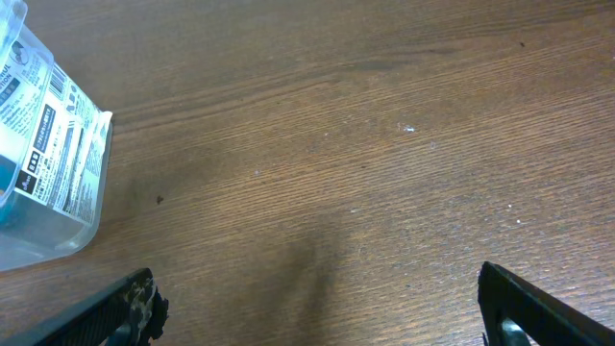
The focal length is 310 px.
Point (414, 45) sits 255 millimetres from the camera.
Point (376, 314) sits 163 millimetres from the camera.
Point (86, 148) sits 205 millimetres from the camera.
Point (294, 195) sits 202 millimetres from the camera.
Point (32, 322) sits 181 millimetres from the camera.
